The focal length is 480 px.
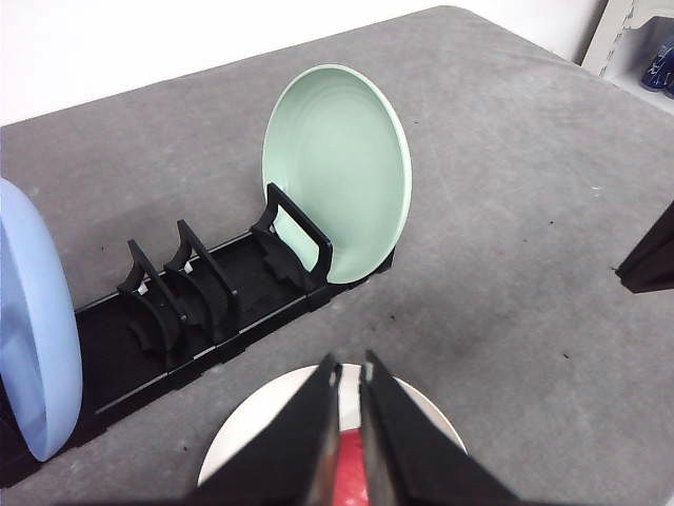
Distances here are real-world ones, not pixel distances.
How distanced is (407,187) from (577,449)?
261 millimetres

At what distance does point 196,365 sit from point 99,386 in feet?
0.255

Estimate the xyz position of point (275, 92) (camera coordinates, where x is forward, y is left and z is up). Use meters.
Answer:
(0.735, 0.115, 0.245)

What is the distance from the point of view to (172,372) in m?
0.399

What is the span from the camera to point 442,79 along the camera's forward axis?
79.8cm

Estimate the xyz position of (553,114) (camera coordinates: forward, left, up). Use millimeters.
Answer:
(750, -316, 215)

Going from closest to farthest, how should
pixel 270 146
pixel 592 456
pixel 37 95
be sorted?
1. pixel 592 456
2. pixel 270 146
3. pixel 37 95

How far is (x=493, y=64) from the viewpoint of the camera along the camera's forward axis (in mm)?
843

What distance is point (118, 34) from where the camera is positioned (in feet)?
2.141

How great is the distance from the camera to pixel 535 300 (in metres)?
0.505

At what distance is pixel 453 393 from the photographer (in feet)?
1.406

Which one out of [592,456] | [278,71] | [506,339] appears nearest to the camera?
[592,456]

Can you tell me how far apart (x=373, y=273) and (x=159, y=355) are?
22.4cm

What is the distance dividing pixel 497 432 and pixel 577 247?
0.262 metres

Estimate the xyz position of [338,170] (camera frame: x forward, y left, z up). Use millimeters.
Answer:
(476, 12, 82)

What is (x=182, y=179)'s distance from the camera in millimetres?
588

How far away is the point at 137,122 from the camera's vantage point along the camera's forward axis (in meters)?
0.655

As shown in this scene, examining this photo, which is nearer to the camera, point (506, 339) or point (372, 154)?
point (372, 154)

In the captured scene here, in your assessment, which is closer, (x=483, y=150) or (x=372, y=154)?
(x=372, y=154)

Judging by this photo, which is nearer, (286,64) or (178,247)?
(178,247)

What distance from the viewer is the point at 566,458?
0.397m

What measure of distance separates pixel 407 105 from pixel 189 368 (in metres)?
0.514

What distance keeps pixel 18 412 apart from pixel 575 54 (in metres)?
1.680
